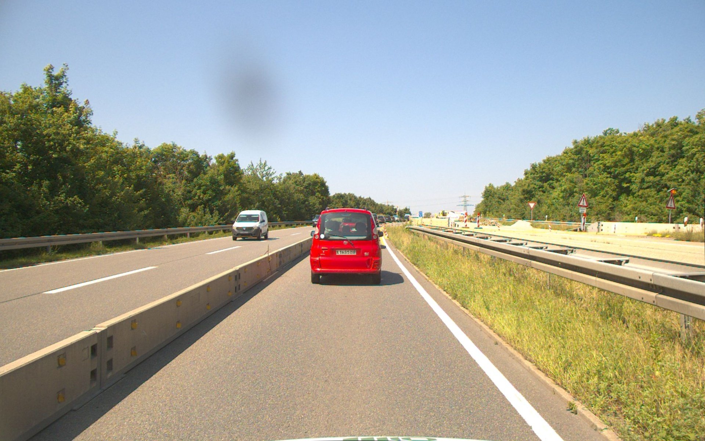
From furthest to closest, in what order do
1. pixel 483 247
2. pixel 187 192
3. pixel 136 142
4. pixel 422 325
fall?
pixel 187 192 > pixel 136 142 > pixel 483 247 > pixel 422 325

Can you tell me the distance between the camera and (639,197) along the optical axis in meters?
63.3

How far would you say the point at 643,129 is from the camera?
6687 cm

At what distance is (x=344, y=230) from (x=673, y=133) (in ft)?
169

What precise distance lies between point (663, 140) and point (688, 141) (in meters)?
6.49

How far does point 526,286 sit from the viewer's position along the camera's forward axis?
9.36 meters

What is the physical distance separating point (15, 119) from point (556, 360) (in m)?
24.6

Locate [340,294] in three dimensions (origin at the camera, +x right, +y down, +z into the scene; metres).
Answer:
(-0.35, 1.44, 11.60)

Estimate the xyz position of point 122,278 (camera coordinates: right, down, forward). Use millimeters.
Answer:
(-5624, 1391, 14127)

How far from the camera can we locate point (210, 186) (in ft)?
176

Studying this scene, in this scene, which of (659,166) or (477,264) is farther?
(659,166)

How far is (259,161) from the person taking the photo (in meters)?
72.1

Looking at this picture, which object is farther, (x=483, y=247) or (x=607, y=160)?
(x=607, y=160)

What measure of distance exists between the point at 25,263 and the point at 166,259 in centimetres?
421

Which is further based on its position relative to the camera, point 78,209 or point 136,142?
point 136,142

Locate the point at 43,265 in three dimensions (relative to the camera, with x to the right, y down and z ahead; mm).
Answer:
(-9442, 1375, 17799)

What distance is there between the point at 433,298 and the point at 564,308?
3883 millimetres

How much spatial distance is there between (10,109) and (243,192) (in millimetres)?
44973

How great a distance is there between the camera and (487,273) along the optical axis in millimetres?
11553

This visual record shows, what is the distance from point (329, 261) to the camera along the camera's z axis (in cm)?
1299

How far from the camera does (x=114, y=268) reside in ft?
54.2

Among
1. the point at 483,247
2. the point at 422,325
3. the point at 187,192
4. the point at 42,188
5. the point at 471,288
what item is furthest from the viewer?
the point at 187,192

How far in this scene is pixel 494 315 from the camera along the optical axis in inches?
315
